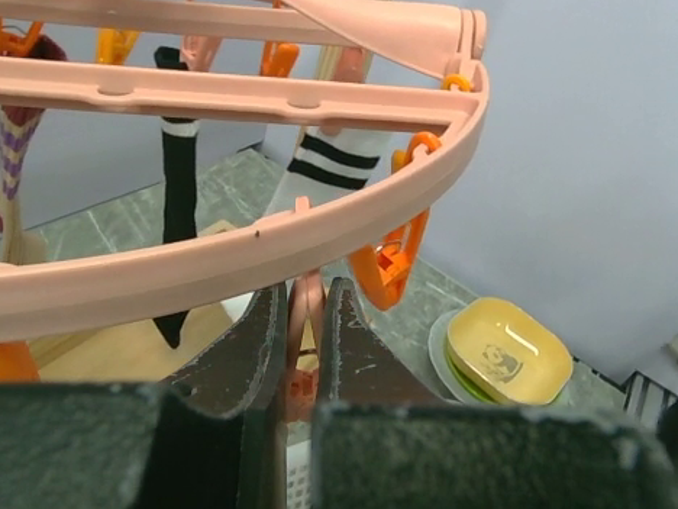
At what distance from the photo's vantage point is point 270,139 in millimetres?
1017

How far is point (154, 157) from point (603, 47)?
616mm

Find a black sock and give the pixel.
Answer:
[180, 205]

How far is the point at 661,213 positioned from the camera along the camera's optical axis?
707mm

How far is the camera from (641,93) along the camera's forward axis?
66.0 cm

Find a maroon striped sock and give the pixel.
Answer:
(15, 161)

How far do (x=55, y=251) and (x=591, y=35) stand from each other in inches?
27.48

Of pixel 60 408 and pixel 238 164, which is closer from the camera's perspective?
pixel 60 408

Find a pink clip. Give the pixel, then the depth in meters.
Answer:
(297, 306), 0.125 meters

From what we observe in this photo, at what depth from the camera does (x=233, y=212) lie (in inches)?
33.08

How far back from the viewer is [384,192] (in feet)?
0.488

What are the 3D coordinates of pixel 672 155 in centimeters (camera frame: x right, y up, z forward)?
(40.2, 11.9, 67.1)

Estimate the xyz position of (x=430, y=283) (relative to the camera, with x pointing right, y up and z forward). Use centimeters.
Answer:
(13.7, -4.2, 84.7)

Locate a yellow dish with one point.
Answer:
[506,351]

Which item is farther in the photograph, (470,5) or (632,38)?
(470,5)

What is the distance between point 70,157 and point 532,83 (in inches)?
23.58

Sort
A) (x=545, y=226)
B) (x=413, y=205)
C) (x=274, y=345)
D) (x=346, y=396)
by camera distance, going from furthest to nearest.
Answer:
(x=545, y=226) > (x=413, y=205) > (x=274, y=345) > (x=346, y=396)

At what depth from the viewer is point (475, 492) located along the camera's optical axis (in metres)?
0.031

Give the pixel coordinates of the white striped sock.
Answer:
[328,161]

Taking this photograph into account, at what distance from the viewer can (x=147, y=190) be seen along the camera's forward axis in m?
0.821

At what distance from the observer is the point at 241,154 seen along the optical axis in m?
0.967

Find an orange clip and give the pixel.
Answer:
(387, 269)

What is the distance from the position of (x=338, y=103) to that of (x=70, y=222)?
2.103 ft
